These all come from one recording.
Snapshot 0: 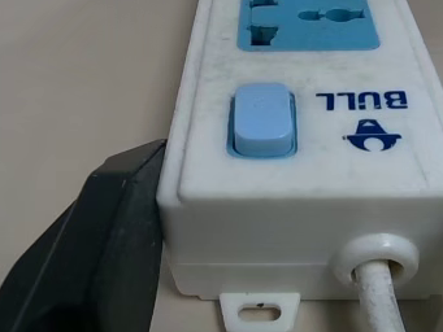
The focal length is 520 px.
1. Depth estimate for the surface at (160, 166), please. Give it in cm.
9.2
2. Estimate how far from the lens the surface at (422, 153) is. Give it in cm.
8.7
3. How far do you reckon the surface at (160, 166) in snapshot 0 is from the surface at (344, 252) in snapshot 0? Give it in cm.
3.6
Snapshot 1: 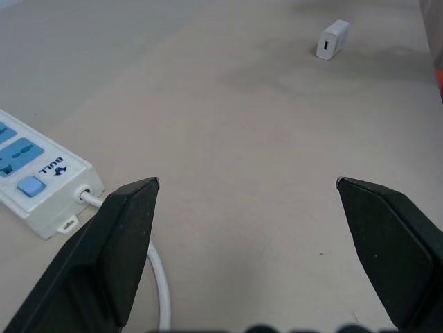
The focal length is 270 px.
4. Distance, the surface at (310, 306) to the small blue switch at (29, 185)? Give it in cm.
20.1
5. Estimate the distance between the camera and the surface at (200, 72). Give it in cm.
35.2
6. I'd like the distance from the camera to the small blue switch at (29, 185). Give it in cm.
18.3
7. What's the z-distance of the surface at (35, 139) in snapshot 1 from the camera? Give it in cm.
21.7
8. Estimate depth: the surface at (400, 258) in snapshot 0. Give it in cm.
8.9
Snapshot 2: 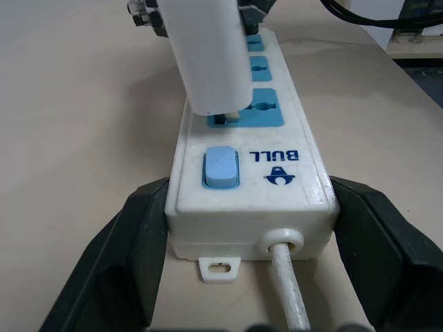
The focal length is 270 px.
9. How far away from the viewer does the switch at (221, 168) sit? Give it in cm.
9.2
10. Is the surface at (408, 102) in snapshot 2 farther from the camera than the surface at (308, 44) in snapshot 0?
yes
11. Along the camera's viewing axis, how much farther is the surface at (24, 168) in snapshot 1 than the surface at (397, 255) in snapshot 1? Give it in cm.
12.8
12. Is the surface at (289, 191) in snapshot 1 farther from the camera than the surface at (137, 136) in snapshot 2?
yes
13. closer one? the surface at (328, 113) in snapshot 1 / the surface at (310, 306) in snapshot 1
surface at (310, 306) in snapshot 1
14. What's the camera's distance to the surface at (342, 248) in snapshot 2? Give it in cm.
8.6
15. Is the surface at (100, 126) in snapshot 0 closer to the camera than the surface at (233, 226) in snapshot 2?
no
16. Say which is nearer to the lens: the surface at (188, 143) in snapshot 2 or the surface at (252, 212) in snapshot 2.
surface at (252, 212) in snapshot 2
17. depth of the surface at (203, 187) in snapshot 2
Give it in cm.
9.1
